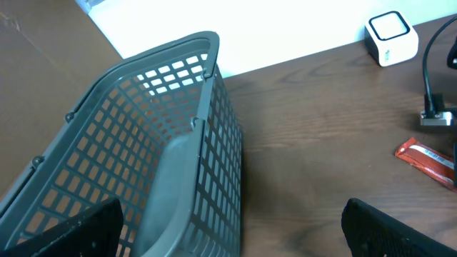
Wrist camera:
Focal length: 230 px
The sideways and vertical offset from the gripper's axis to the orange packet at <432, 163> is 34 cm right and 15 cm down.
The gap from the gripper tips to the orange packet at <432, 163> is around 45 cm.
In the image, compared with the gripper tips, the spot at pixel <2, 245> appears lower.
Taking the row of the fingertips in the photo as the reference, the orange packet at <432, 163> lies above it.
